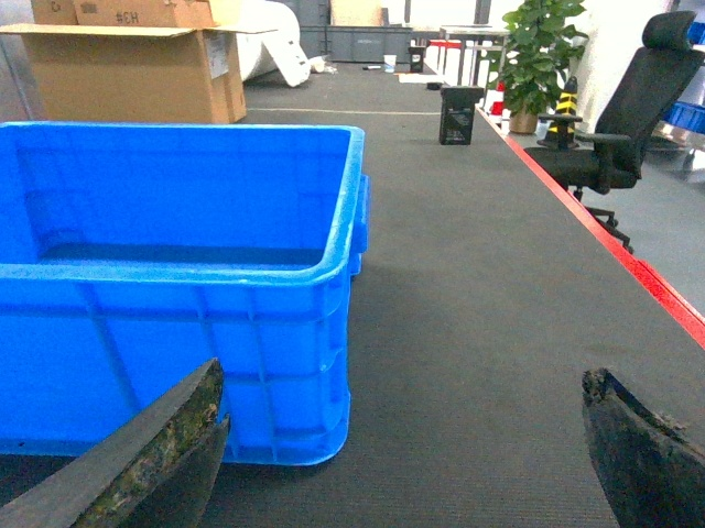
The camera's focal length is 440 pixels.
How far are the pincers' tips from the box near (166, 342)? Tell me briefly. -> The distance separating the box near (166, 342) from the fingertips is 20.1 cm.
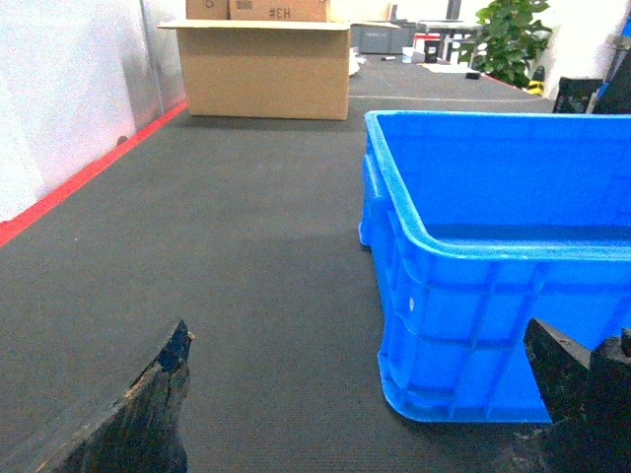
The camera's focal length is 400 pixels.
How far are the pincers' tips from the box near (473, 326)? Tell me briefly. -> The distance separating the box near (473, 326) from the fingertips is 18.6 cm.
